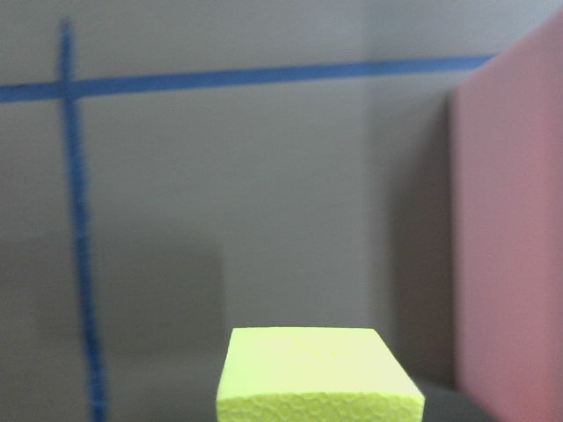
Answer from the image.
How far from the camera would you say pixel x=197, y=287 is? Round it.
0.29 meters

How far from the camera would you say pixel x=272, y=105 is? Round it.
0.28 meters

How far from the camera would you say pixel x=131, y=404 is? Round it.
0.28 meters

